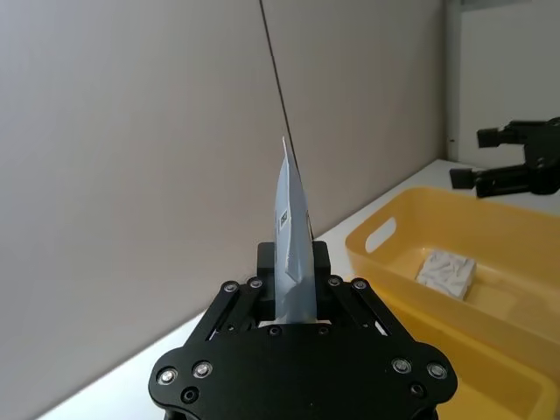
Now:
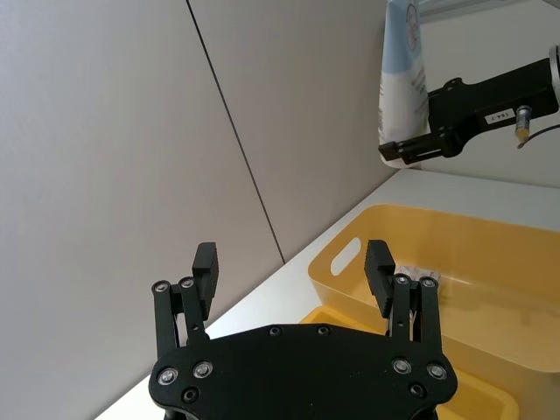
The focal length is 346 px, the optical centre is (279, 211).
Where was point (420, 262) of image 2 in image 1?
[454, 248]
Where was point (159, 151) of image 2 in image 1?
[208, 112]
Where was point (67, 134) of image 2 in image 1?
[126, 84]
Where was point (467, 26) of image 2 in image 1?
[531, 11]
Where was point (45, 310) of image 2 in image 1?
[90, 253]
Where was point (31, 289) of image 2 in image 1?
[79, 231]
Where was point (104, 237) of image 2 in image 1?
[149, 190]
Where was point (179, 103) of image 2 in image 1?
[232, 65]
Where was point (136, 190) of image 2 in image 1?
[183, 147]
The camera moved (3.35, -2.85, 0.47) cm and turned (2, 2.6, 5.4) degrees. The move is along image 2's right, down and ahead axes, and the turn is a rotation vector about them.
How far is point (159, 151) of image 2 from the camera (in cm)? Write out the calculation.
Match in image 1: (208, 112)
Lens distortion: small
Without the rotation = (208, 112) rotated by (-2, -2.6, -5.4) degrees = (184, 132)
Shift in x = 184 − 159 = 25 px
Pixels from centre = 184 − 279 = -95 px
Depth = (focal length × move right − pixels from centre × move ahead) / shift = (346 × 3.35 − (-95) × 0.47) / 25 = (1159.1 − (-44.65)) / 25 = 1203.75 / 25 = 48.1 cm
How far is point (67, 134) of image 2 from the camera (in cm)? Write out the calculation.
Match in image 1: (126, 84)
Lens distortion: small
Without the rotation = (126, 84) rotated by (-2, -2.6, -5.4) degrees = (98, 111)
Shift in x = 98 − 67 = 31 px
Pixels from centre = 98 − 279 = -181 px
Depth = (focal length × move right − pixels from centre × move ahead) / shift = (346 × 3.35 − (-181) × 0.47) / 31 = (1159.1 − (-85.07)) / 31 = 1244.17 / 31 = 40.1 cm
